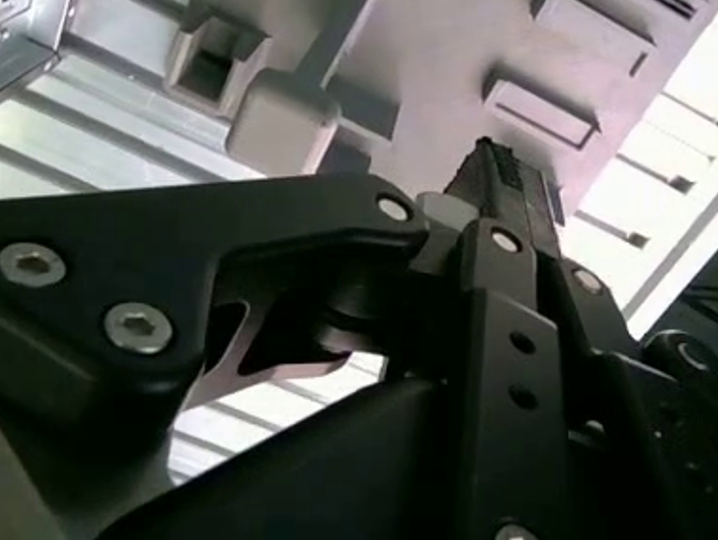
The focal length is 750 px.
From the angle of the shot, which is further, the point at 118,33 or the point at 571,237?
the point at 571,237

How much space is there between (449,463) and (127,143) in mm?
369

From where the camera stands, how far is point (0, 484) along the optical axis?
78 mm

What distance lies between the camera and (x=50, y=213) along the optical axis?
0.088 meters

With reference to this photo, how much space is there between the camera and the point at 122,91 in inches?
15.48

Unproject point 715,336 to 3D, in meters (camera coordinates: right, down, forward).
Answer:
(0.674, 0.127, 1.361)

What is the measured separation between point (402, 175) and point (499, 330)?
30.1 centimetres

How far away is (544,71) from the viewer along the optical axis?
0.348 meters

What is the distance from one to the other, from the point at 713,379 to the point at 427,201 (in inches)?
2.28

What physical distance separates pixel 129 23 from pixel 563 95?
21.3 cm

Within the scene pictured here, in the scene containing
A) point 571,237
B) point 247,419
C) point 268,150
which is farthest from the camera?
point 247,419

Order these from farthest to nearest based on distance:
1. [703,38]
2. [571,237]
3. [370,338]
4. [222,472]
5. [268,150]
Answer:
[571,237], [703,38], [268,150], [370,338], [222,472]

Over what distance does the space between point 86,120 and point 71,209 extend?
0.341 m

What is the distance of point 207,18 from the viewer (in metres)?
0.342

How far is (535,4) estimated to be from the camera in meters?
0.326

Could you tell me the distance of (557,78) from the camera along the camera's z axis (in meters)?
0.349

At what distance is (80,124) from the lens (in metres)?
0.407

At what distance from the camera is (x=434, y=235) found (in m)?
0.127

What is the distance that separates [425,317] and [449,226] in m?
0.023

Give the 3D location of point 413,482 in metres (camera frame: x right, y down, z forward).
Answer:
(0.006, 0.022, 0.078)

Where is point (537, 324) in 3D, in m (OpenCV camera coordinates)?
(0.024, 0.008, 0.101)

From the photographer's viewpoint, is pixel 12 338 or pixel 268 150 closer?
pixel 12 338

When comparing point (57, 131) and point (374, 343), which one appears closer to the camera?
point (374, 343)
